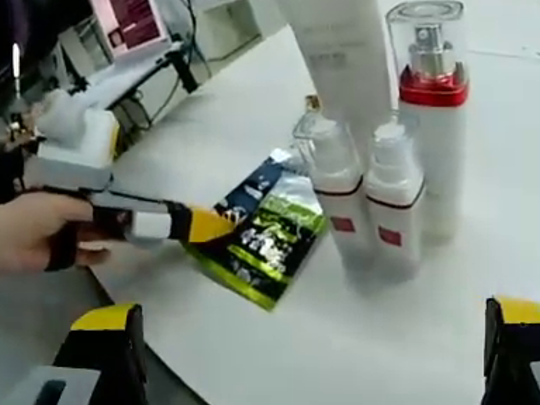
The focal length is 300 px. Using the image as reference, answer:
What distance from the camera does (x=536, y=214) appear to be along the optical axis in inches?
6.74

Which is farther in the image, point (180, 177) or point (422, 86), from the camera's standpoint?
point (180, 177)

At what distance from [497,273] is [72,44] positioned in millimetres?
5800

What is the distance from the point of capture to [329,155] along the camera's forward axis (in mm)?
153

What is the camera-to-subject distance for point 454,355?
0.475 feet

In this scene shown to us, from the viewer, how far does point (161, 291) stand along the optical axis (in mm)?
282

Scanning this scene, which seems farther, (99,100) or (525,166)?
(99,100)

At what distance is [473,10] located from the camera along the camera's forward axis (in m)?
0.493

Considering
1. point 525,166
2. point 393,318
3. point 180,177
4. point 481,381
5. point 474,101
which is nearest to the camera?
point 481,381

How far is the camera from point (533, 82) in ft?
0.860

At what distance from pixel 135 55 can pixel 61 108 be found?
21.28 inches

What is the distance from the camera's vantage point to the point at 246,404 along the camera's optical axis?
0.178 m

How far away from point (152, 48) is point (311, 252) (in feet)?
1.848

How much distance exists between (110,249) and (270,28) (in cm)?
294.0

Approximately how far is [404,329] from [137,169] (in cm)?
48.2

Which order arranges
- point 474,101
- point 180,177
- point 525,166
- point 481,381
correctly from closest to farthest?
point 481,381 < point 525,166 < point 474,101 < point 180,177

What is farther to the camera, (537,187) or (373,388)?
(537,187)

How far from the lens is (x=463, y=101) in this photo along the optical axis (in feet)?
0.395

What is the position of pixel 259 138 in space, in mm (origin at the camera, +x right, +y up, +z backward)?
(-15, 87, -402)

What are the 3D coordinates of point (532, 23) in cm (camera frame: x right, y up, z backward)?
(56.8, 39.1, -37.0)

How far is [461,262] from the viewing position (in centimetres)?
18.3

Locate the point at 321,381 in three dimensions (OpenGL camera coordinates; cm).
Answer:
(3.0, -12.1, -17.2)
